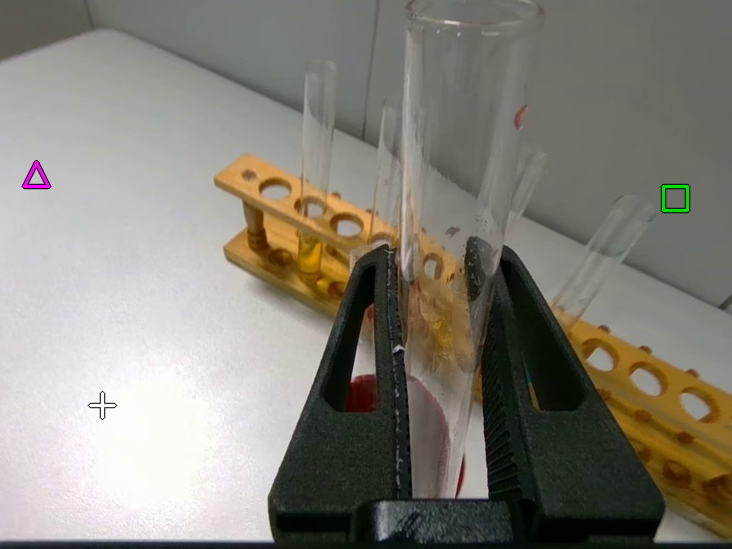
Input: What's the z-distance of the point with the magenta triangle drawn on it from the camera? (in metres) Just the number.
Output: 0.460
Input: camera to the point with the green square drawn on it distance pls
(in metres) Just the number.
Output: 0.406
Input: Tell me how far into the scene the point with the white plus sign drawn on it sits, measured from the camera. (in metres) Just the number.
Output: 0.322
